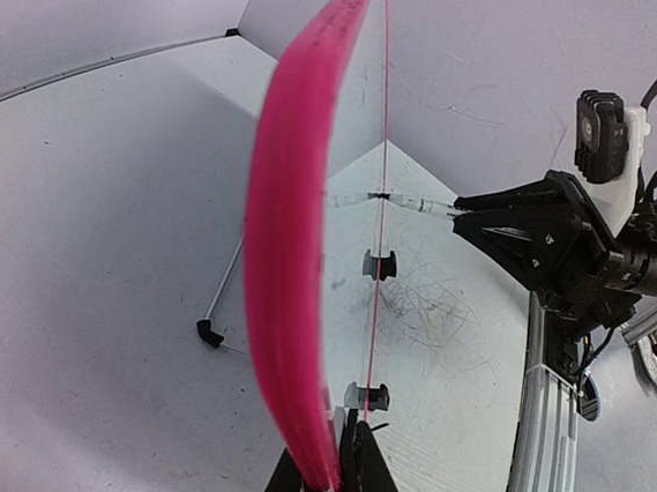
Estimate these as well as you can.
The spot at pixel [620, 146] is at a depth of 184 millimetres.
Between the spot at pixel [166, 481] and the spot at pixel [506, 299], the one more in the foreground is the spot at pixel [166, 481].
Looking through the camera, the spot at pixel [476, 328] is about 470 millimetres away.
